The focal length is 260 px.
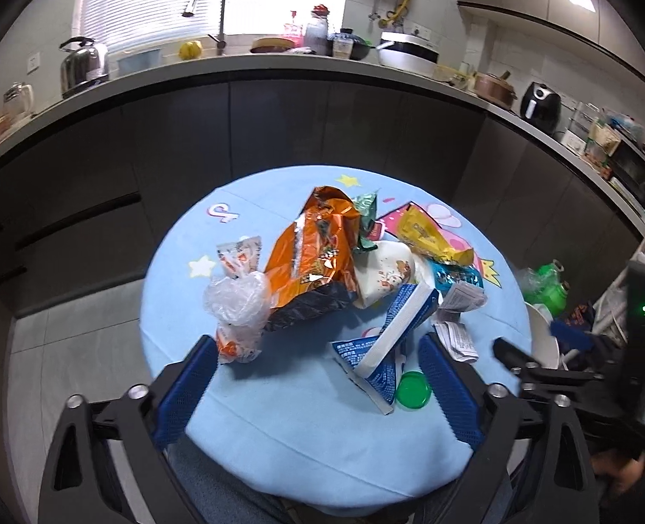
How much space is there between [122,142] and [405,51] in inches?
48.39

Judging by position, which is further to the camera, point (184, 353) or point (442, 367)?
point (184, 353)

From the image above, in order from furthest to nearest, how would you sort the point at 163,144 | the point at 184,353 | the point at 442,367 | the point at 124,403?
1. the point at 163,144
2. the point at 184,353
3. the point at 442,367
4. the point at 124,403

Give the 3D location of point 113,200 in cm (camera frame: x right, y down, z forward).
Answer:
(-70.2, -21.2, 64.8)

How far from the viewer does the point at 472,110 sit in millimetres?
1062

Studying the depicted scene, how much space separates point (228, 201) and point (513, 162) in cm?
144.1

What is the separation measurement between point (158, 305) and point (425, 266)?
1.081ft

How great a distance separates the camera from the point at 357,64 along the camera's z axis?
2.318ft

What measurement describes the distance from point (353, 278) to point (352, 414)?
0.122 m

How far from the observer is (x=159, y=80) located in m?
0.485

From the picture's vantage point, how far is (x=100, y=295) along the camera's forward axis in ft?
2.719

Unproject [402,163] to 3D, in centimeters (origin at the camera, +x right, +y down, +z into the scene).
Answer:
(38.4, -47.2, 114.5)

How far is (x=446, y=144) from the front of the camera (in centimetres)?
116.9

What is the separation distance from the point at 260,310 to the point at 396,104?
1.039 metres

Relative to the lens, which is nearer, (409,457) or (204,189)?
(409,457)

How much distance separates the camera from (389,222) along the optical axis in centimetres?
41.1

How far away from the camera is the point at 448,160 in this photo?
1270mm

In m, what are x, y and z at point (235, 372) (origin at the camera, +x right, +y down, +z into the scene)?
(-0.080, 0.102, 0.215)

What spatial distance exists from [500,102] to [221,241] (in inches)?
66.67

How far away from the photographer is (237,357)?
0.634ft

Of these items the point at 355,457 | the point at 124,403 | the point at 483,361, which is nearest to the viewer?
the point at 124,403

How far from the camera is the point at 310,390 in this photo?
21.4cm
